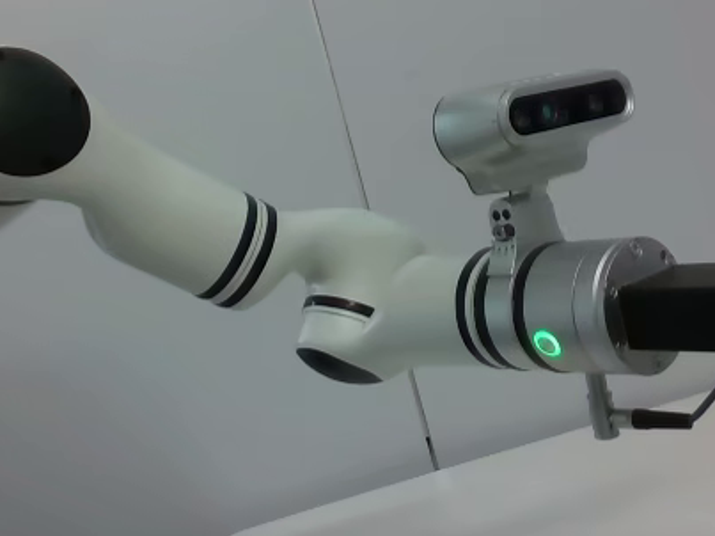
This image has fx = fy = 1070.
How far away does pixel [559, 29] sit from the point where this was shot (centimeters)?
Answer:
89.5 cm
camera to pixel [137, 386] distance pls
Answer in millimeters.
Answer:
878 mm
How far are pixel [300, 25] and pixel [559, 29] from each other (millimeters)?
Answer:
217 mm
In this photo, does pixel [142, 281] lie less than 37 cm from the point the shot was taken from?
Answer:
no
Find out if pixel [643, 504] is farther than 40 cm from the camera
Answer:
yes
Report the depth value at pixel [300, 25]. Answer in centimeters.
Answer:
87.6 cm
